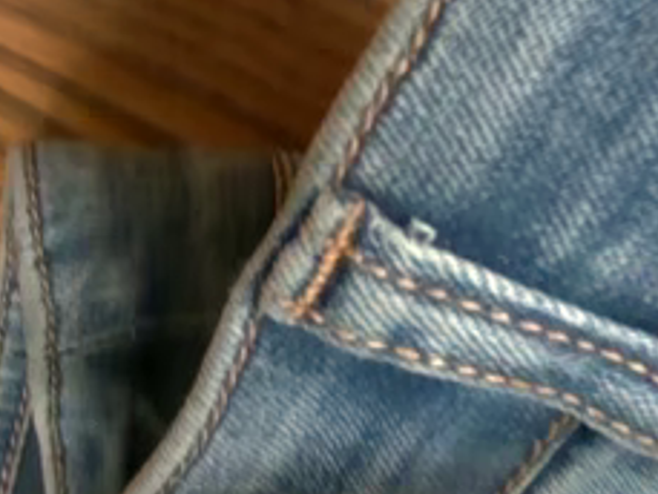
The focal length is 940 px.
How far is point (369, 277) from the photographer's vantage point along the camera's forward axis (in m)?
0.079

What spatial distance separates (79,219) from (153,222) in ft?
0.034

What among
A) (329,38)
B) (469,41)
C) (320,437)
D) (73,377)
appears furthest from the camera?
(329,38)

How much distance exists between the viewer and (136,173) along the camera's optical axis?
131mm

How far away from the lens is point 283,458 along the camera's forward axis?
9.5cm

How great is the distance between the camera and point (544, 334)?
8.3 centimetres

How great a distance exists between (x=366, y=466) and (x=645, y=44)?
0.050 meters

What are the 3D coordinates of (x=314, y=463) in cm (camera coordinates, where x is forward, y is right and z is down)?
(9.6, -0.2, 2.3)

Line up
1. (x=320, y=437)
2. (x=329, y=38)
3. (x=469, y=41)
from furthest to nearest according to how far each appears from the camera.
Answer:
(x=329, y=38)
(x=320, y=437)
(x=469, y=41)

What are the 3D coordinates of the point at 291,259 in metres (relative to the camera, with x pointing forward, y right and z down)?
(0.079, -0.003, 0.001)

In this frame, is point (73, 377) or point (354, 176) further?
point (73, 377)

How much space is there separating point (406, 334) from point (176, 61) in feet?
0.276

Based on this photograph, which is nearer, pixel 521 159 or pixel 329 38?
pixel 521 159

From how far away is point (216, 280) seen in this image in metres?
0.134

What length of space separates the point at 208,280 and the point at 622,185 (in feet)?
0.229

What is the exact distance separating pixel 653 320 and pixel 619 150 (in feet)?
0.057

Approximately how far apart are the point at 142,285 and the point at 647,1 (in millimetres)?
80

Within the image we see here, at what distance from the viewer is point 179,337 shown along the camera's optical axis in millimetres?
133

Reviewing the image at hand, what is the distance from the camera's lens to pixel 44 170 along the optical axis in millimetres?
128

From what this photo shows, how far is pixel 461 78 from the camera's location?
0.240ft

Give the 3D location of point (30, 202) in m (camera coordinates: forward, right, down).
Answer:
(0.127, -0.041, -0.006)

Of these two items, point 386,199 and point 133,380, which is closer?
point 386,199

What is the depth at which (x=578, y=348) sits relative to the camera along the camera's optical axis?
0.085m
